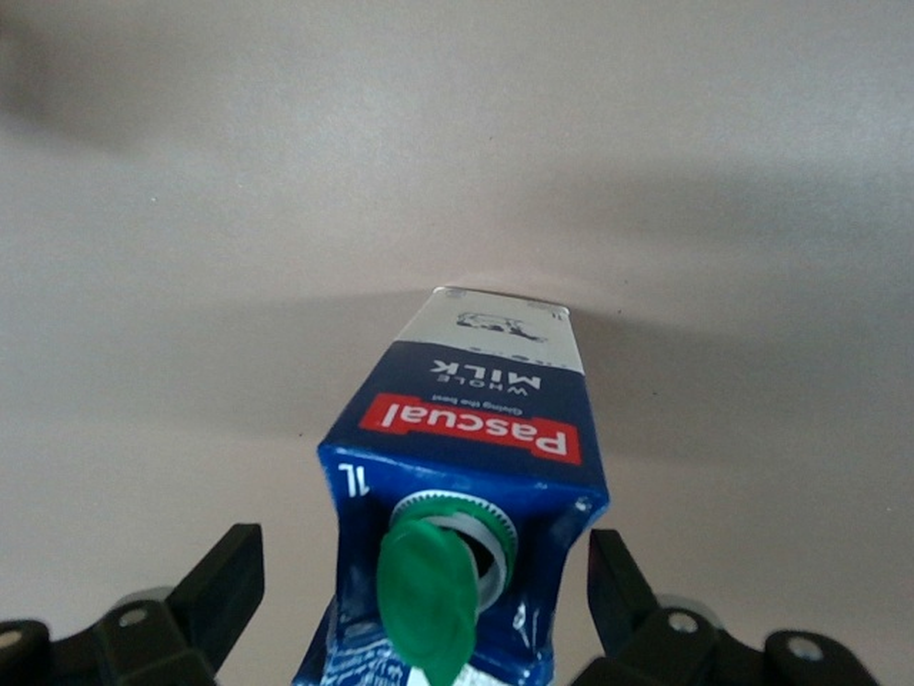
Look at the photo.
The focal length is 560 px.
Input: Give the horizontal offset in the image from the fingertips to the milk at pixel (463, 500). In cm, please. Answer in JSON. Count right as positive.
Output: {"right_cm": 1.1}
